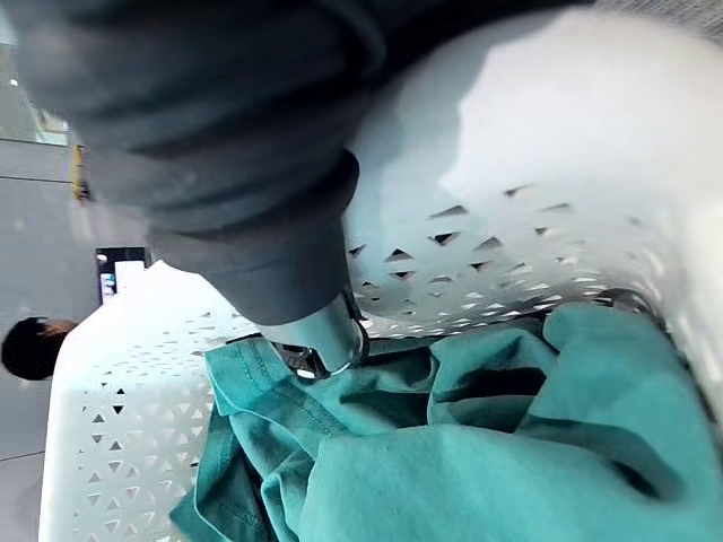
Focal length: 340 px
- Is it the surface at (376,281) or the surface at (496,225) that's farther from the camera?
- That's the surface at (376,281).
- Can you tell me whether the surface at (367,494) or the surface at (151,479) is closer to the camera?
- The surface at (367,494) sits closer.
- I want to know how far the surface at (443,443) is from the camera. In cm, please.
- It's about 9.0 cm away.
